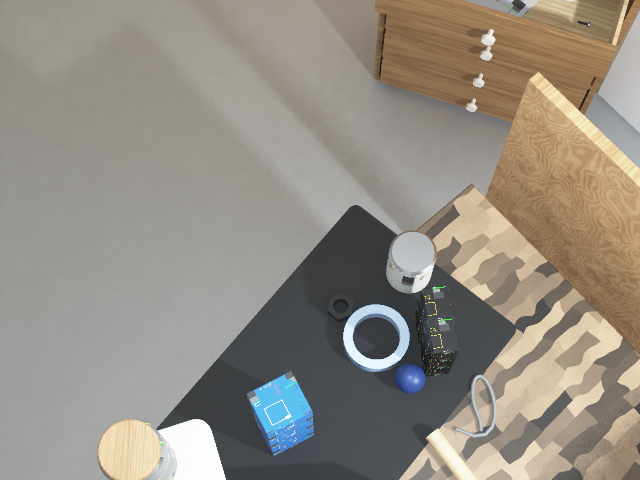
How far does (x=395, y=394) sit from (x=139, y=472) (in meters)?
0.54

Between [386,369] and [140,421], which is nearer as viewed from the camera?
[140,421]

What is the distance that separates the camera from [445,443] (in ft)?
5.73

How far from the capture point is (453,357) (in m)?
1.69

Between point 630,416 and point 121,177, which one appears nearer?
point 630,416

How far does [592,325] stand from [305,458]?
510 millimetres

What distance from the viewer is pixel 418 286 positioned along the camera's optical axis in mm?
1814

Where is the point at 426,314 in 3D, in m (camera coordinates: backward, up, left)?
(-1.677, -0.110, -0.158)

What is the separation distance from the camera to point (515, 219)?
2098 millimetres

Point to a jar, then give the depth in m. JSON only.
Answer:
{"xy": [135, 452], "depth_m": 1.393}

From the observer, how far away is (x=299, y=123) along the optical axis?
111.94 inches

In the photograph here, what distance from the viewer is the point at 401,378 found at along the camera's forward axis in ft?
5.78

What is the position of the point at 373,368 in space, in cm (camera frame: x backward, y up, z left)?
(-178.5, -20.3, -8.4)

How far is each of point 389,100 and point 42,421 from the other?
1.15m

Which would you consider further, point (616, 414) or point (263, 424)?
point (616, 414)

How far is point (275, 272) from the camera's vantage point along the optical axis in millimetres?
2717

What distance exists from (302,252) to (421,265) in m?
1.00

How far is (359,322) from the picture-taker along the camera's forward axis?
5.994 ft
